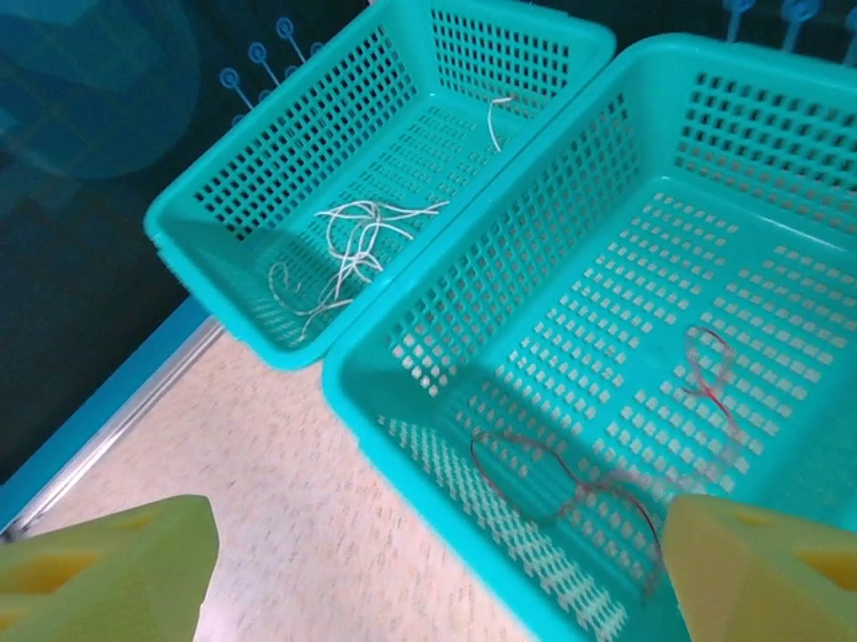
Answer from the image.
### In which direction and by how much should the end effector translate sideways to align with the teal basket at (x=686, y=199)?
0.203 m right to line up with the teal basket at (x=686, y=199).

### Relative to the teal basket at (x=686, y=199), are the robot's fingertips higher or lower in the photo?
In the photo, the robot's fingertips appear lower than the teal basket at (x=686, y=199).

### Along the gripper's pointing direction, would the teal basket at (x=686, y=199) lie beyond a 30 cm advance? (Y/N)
Y

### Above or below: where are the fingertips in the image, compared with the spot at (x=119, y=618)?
In the image, the fingertips are above the spot at (x=119, y=618).

